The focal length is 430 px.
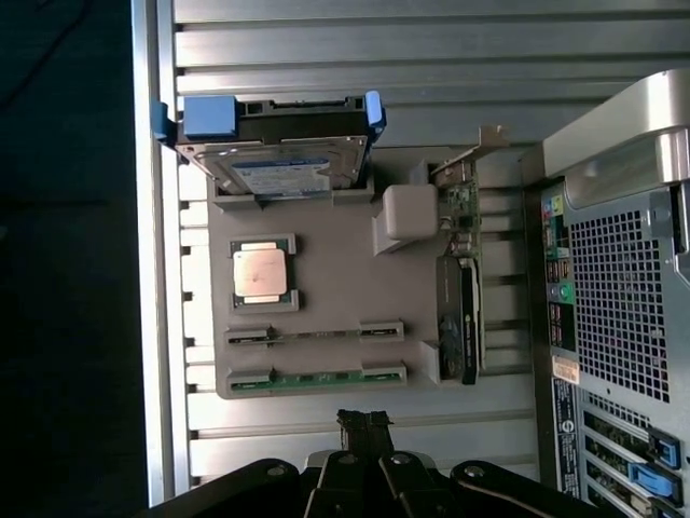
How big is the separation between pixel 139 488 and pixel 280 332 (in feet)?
3.650

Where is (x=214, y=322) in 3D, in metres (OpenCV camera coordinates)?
(-0.111, 0.050, 0.363)

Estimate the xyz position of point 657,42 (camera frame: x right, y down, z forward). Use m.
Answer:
(0.291, -0.206, 0.391)

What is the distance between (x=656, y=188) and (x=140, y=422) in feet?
4.251

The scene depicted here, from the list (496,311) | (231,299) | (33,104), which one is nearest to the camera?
(231,299)

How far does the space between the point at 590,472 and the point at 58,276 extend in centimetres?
133.4

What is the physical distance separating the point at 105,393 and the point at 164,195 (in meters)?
1.049

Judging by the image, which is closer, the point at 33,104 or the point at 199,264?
the point at 199,264

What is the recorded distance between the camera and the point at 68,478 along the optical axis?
1.173 metres

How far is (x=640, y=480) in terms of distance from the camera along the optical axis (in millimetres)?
247

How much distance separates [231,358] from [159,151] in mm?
194

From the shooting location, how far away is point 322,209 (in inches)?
14.47

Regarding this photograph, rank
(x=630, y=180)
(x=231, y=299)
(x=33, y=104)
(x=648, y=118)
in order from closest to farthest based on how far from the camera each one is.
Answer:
1. (x=648, y=118)
2. (x=630, y=180)
3. (x=231, y=299)
4. (x=33, y=104)

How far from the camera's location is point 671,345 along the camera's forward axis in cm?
22.9

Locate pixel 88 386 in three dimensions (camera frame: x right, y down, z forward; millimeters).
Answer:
(-719, 346, 1184)

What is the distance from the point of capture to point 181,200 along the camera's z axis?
1.219 feet

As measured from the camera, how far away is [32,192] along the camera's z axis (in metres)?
1.211

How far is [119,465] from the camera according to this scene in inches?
46.17

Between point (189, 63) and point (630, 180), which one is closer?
point (630, 180)

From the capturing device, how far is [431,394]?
1.208 feet

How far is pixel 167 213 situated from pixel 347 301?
0.176 m

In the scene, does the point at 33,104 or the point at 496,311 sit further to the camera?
the point at 33,104

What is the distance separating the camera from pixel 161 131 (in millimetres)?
209
